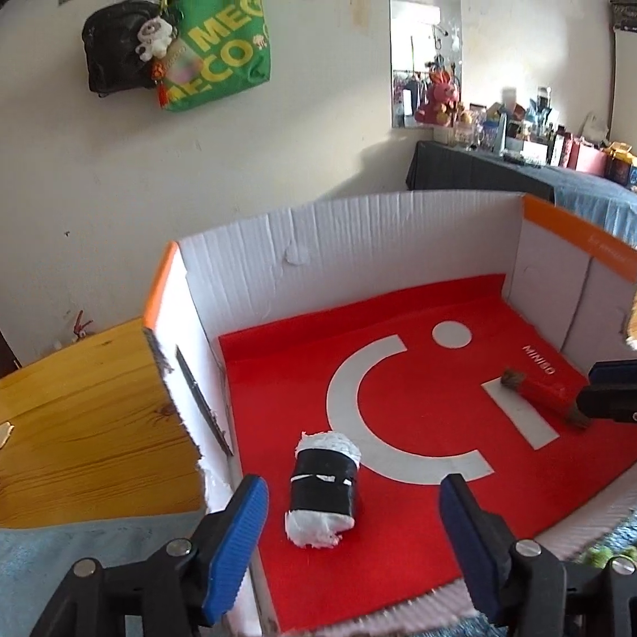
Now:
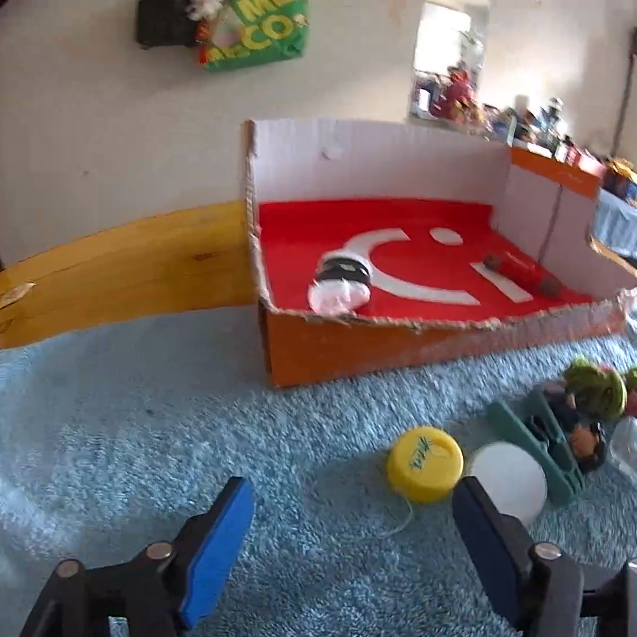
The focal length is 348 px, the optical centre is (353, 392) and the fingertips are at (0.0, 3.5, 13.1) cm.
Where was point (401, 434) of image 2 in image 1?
out of view
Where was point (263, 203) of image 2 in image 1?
[222, 335]
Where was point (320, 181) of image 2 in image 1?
[288, 295]
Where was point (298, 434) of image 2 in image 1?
out of view
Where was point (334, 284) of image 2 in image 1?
[310, 518]
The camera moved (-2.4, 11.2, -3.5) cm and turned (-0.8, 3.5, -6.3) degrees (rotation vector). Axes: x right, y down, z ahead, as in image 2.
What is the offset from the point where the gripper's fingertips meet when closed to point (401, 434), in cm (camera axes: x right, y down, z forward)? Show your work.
Same point in image 1: out of view, so can't triangulate
Depth by eye ≈ 14.0 cm
Right of the camera = (x - centre x) · depth / focal length = (401 - 353) · 14.0 / 348 = 1.9 cm
Down from the camera = (y - centre y) · depth / focal length = (434 - 392) · 14.0 / 348 = 1.7 cm
Offset = (right, down, depth) - fingertips = (1.9, 1.7, 14.0) - (0.0, 3.5, 13.1) = (1.9, -1.8, 0.9) cm
Between the fingers? maybe
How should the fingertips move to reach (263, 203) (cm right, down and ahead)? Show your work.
Same point in image 1: (222, 335)
Lens distortion: too large to triangulate
Depth by eye ≈ 26.8 cm
Right of the camera ≈ -8.0 cm
Down from the camera ≈ -16.8 cm
Offset = (right, down, depth) - fingertips = (-8.0, -16.8, 26.8) - (0.0, 3.5, 13.1) = (-8.0, -20.3, 13.7) cm
Between the fingers? no
